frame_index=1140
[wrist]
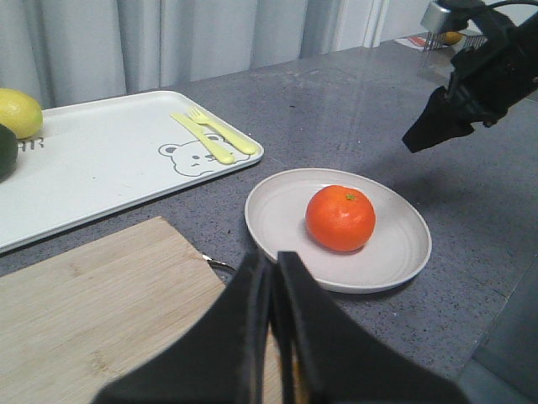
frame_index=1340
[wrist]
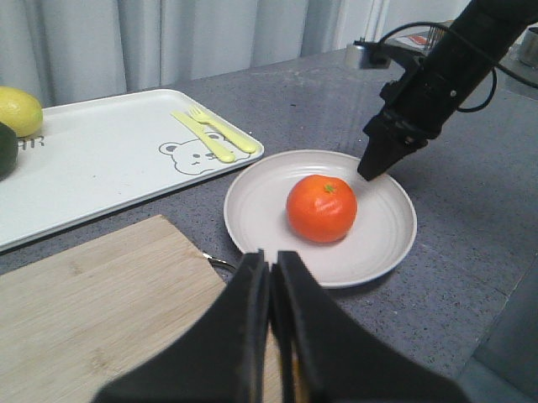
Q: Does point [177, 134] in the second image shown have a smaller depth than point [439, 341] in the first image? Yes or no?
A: no
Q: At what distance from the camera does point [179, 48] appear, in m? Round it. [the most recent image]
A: 0.77 m
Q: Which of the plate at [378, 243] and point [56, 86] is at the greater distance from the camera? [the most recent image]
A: point [56, 86]
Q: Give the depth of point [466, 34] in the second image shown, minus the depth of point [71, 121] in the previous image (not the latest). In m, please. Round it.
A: -0.24 m
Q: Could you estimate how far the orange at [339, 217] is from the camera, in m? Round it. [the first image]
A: 0.41 m
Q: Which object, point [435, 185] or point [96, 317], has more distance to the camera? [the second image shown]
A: point [435, 185]
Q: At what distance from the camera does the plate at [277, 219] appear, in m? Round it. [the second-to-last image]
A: 0.47 m
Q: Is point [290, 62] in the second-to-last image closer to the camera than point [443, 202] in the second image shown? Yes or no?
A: no
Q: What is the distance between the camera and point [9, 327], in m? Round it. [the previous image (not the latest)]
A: 0.30 m
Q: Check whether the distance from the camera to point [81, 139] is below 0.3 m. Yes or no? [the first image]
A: no
